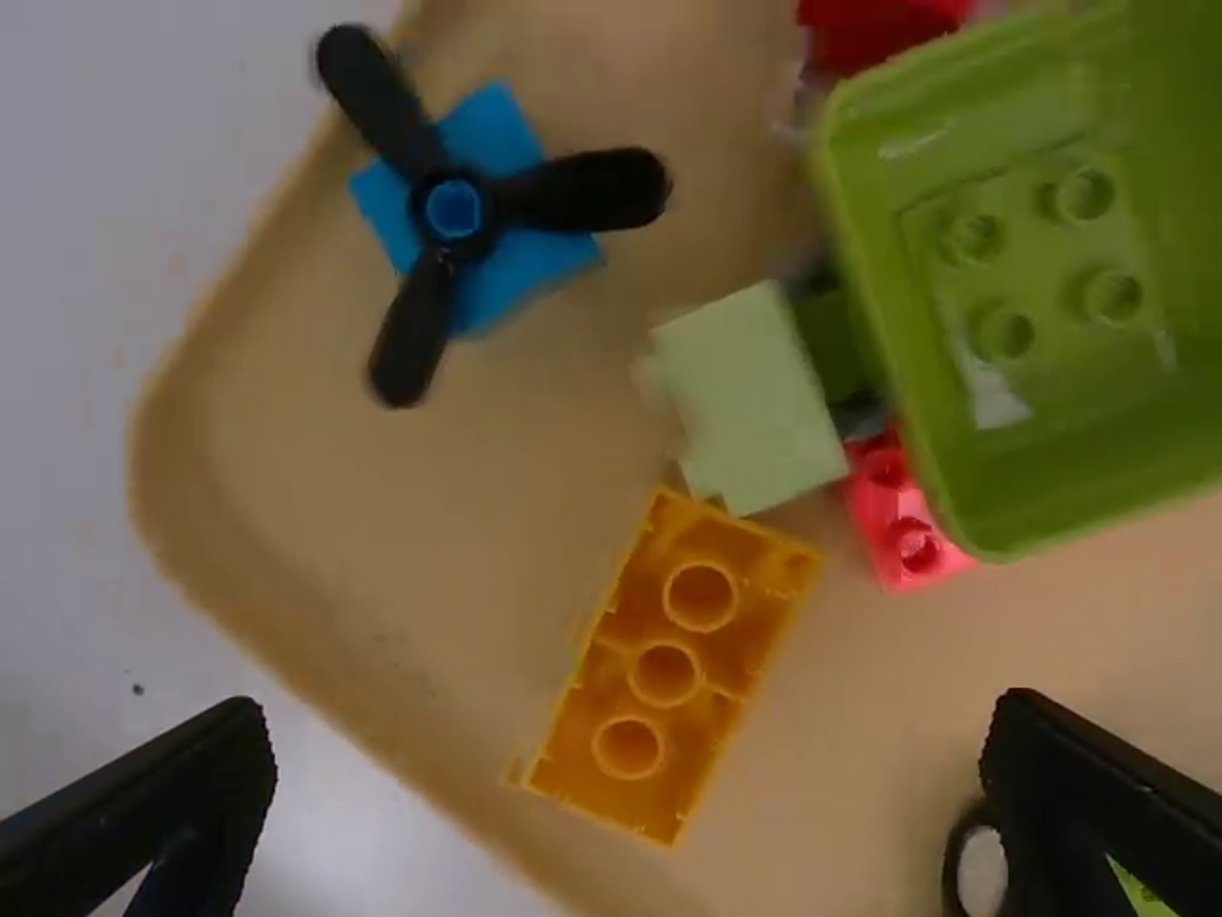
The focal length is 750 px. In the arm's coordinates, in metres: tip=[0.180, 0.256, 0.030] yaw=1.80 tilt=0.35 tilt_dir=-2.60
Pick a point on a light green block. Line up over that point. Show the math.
Light green block: at (732, 367)
Spot straight below the gripper: (656, 628)
Error right in the image ≈ 0.013 m
Error up in the image ≈ 0.046 m
Image right, in the arm's axes = (cos(yaw), sin(yaw)) = (cos(1.80), sin(1.80)) = (-0.227, 0.974)
Image up, in the arm's axes = (-sin(yaw), cos(yaw)) = (-0.974, -0.227)
Move = error right × image right + error up × image up = 0.013 × (-0.227, 0.974) + 0.046 × (-0.974, -0.227) = (-0.048, 0.002) m
Goal = tip + move = (0.180, 0.256) + (-0.048, 0.002) = (0.132, 0.258) m
Length of the move = √((-0.048)² + 0.002²) = 0.048 m
Already lined up (within 0.02 m)? 0.048 ≥ 0.02, so no
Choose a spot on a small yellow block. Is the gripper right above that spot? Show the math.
Small yellow block: at (711, 587)
Spot straight below the gripper: (656, 628)
Error right in the image ≈ 0.010 m
Error up in the image ≈ 0.007 m
Image right, in the arm's axes = (cos(yaw), sin(yaw)) = (cos(1.80), sin(1.80)) = (-0.227, 0.974)
Image up, in the arm's axes = (-sin(yaw), cos(yaw)) = (-0.974, -0.227)
Move = error right × image right + error up × image up = 0.010 × (-0.227, 0.974) + 0.007 × (-0.974, -0.227) = (-0.009, 0.008) m
Goal = tip + move = (0.180, 0.256) + (-0.009, 0.008) = (0.171, 0.264) m
Length of the move = √((-0.009)² + 0.008²) = 0.012 m
Lined up (within 0.02 m)? 0.012 < 0.02, so yes
